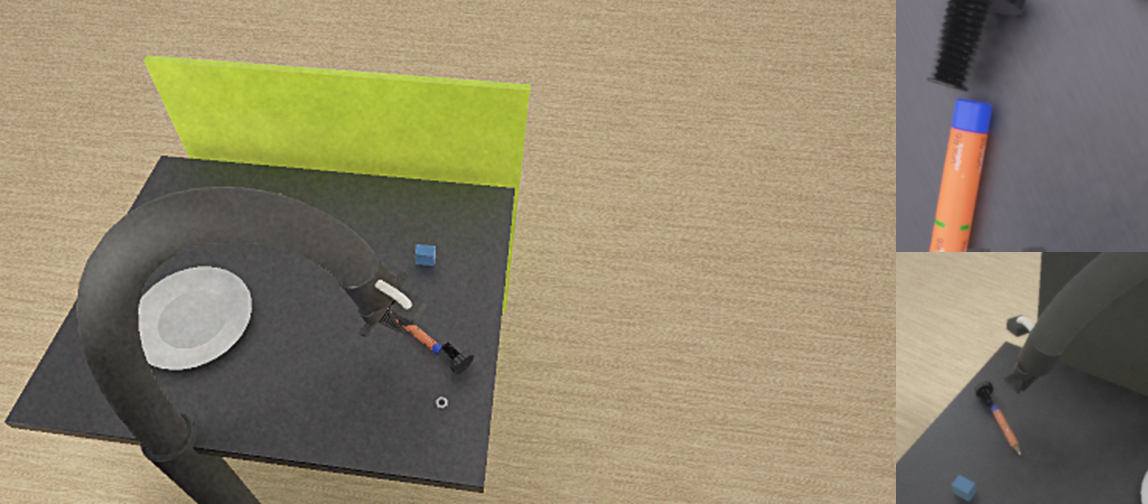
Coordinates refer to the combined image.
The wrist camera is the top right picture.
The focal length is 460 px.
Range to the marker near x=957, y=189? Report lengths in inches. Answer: 8.6 in
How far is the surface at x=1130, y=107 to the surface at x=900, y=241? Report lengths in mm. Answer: 138 mm
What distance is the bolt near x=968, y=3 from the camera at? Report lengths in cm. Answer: 20.2 cm
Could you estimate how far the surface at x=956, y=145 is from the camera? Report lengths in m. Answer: 0.218 m
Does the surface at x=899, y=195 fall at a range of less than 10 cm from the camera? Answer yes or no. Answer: no
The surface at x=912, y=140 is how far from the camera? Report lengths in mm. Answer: 240 mm
